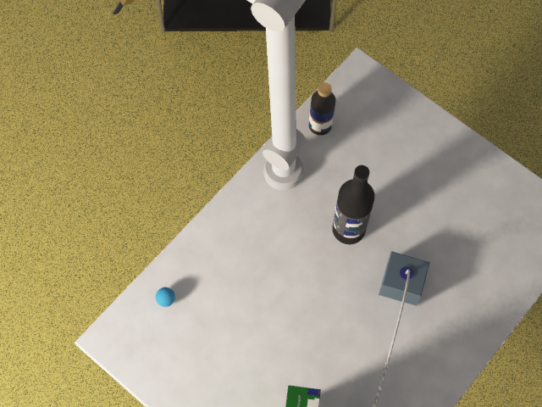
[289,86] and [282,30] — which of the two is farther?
[289,86]

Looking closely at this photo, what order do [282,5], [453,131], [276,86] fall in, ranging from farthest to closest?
[453,131], [276,86], [282,5]

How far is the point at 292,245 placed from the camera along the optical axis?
2.221 m

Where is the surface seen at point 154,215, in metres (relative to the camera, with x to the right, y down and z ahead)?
(-0.349, 0.037, 2.962)

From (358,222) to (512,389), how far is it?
95.2cm

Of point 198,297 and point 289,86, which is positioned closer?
point 289,86

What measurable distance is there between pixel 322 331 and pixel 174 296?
32.9cm

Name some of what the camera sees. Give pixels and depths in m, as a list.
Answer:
- ball (165, 297): 2.125 m

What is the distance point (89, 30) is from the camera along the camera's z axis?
3218 mm

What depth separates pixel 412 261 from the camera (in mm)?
2138

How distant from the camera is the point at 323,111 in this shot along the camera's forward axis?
2226mm

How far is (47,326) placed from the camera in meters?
2.822

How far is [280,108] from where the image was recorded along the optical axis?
77.53 inches

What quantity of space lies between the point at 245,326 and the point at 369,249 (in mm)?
331

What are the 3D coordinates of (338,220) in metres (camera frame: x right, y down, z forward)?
(0.146, 0.038, 2.142)

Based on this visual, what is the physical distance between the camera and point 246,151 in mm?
3052

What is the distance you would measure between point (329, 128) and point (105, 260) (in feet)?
3.024

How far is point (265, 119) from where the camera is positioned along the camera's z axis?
3.097m
